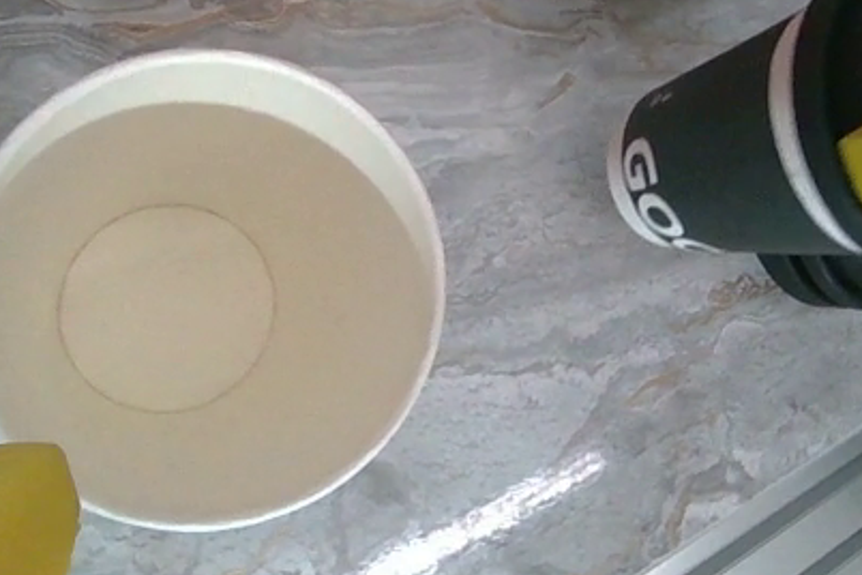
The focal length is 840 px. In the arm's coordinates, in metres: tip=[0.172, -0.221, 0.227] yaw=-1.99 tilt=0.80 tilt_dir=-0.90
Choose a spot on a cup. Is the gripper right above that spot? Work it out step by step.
Cup: at (196, 279)
Where the gripper would land: (220, 419)
Offset right in the picture ≈ -0.015 m
Offset up in the picture ≈ 0.043 m
Picture right, in the arm's axes = (cos(yaw), sin(yaw)) = (cos(-1.99), sin(-1.99)) = (-0.407, -0.913)
Picture up, in the arm's axes = (-sin(yaw), cos(yaw)) = (0.913, -0.407)
Move = offset right × picture right + offset up × picture up = -0.015 × (-0.407, -0.913) + 0.043 × (0.913, -0.407) = (0.045, -0.004) m
Goal = tip + move = (0.172, -0.221) + (0.045, -0.004) = (0.217, -0.225) m
Length of the move = √(0.045² + (-0.004)²) = 0.045 m
Lined up (within 0.02 m)? 0.045 ≥ 0.02, so no
